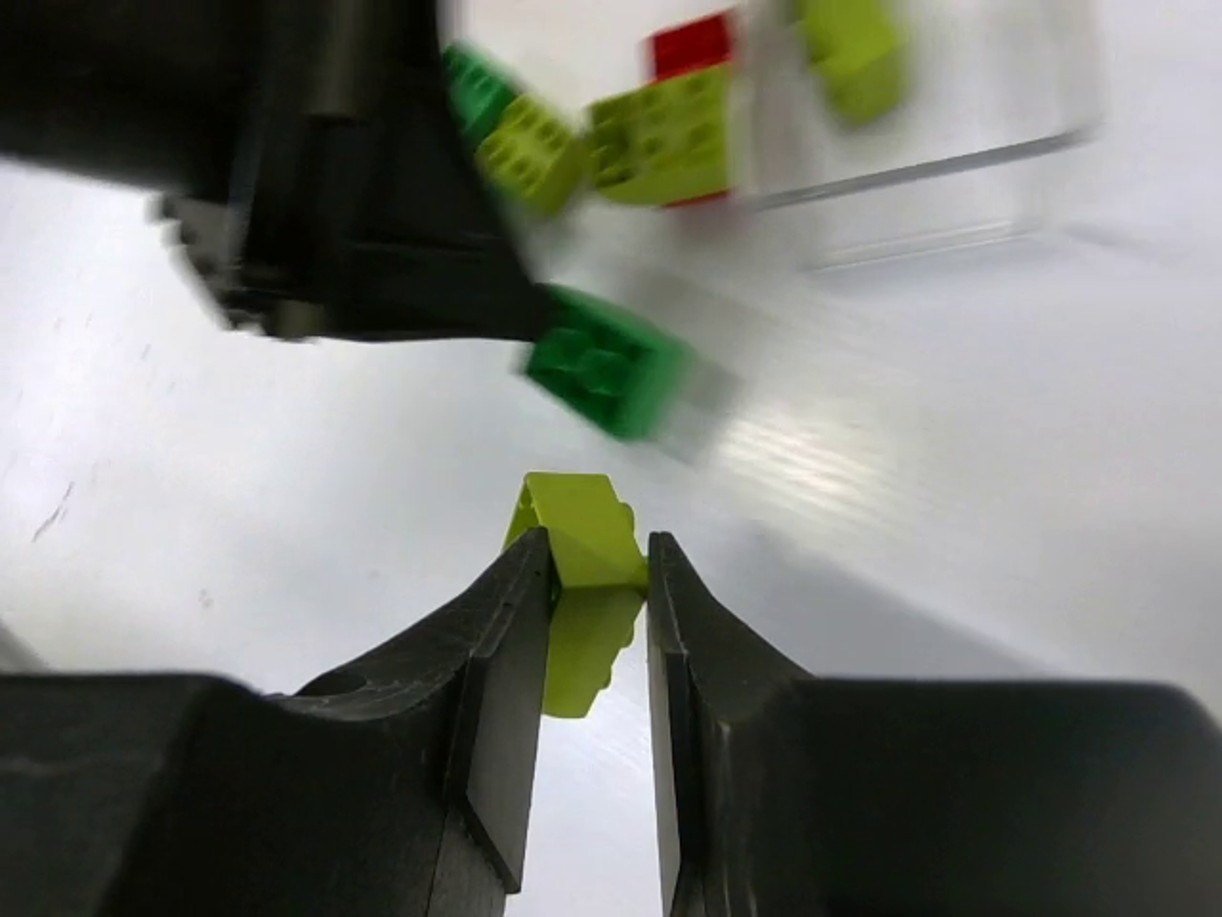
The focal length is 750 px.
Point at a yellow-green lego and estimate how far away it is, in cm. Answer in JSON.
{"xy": [600, 562], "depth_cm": 14.3}
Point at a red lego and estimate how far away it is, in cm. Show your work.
Location: (701, 42)
Edge pixels: (651, 57), (730, 35)
Span in the image = sqrt((730 - 651)^2 + (57 - 35)^2) = 82 px
Real span: about 2.7 cm
Depth = focal length * real span / span in the image = 750 * 2.7 / 82 = 24.7 cm
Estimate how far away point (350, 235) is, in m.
0.169
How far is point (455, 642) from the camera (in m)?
0.089
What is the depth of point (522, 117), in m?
0.270
